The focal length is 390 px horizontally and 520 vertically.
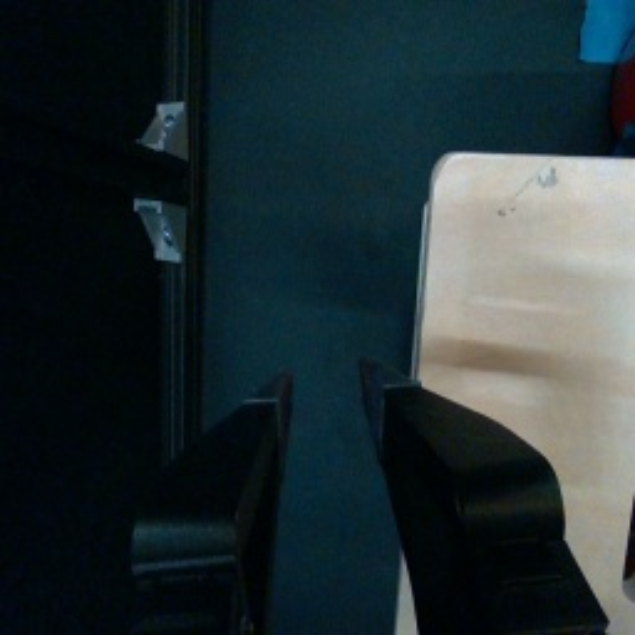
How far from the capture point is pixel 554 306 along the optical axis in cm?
14.4

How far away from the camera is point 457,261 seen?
148 millimetres

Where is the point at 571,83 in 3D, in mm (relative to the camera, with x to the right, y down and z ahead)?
(160, -113, 243)

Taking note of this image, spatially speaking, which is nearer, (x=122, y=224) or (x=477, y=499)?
(x=477, y=499)

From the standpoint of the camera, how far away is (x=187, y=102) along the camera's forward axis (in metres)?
0.30

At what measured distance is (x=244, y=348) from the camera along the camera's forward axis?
12.40 inches

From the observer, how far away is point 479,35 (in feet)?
0.83

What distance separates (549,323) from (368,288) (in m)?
0.15

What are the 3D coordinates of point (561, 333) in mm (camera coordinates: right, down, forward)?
(91, 4, 144)

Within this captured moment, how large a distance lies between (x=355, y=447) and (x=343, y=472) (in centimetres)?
1.9

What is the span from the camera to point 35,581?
0.722 feet

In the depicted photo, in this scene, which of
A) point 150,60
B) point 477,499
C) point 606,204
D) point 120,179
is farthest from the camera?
point 150,60

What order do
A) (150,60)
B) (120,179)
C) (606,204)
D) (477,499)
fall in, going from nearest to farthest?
1. (477,499)
2. (606,204)
3. (120,179)
4. (150,60)

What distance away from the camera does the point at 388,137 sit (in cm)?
27.4

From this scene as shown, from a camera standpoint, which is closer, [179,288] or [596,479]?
[596,479]

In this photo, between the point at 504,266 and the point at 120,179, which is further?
the point at 120,179

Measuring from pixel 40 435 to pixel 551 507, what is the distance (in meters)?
0.24

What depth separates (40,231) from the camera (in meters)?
0.20

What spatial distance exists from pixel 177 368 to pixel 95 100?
15.3 centimetres

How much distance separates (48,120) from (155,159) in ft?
0.27

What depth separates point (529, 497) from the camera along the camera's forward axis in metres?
0.07

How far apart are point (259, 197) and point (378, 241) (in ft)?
0.31

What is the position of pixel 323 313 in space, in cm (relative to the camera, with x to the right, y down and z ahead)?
(0.4, -0.4, 29.7)
